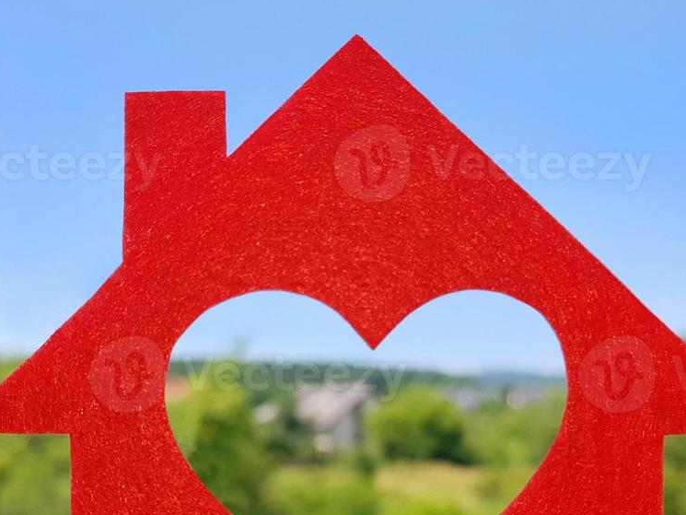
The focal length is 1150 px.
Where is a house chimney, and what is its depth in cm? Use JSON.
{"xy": [167, 156], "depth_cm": 14.7}
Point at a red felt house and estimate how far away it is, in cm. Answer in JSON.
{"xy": [371, 266], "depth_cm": 14.6}
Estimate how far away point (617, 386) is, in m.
0.146
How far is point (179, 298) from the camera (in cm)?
14.6
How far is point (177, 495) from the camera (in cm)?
14.6
